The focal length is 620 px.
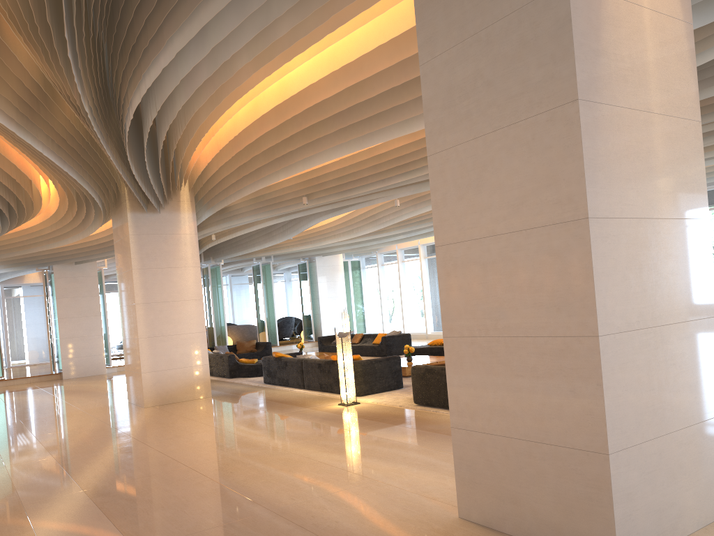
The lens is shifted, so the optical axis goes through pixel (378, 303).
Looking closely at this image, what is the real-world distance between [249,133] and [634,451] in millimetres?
6716

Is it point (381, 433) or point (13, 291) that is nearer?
point (381, 433)

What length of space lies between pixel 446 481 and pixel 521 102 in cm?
307

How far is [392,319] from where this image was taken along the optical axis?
24860 mm

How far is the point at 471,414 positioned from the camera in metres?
4.10

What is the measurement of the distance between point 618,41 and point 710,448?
250 cm

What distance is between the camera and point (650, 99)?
364cm

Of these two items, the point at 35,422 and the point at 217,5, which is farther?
the point at 35,422

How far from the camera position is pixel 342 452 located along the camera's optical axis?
6450 mm

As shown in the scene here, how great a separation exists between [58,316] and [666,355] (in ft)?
63.0

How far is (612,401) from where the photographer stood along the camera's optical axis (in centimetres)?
329

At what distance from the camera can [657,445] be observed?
351 centimetres

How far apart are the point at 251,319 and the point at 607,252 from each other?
28482 millimetres

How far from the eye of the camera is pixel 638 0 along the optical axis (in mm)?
3613

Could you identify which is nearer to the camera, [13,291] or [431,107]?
[431,107]

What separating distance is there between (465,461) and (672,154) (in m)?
2.34

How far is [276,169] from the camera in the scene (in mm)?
9100

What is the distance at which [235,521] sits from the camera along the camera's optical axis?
4.59 m

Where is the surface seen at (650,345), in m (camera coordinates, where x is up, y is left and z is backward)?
(-0.24, -1.55, -3.52)

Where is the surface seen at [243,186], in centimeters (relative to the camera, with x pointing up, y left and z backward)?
(190, 219, -1007)

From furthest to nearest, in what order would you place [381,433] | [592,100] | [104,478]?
[381,433]
[104,478]
[592,100]

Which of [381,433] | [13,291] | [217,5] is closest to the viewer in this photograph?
[217,5]

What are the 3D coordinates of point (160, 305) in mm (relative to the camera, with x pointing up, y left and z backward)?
(-29, 4001, -11363)
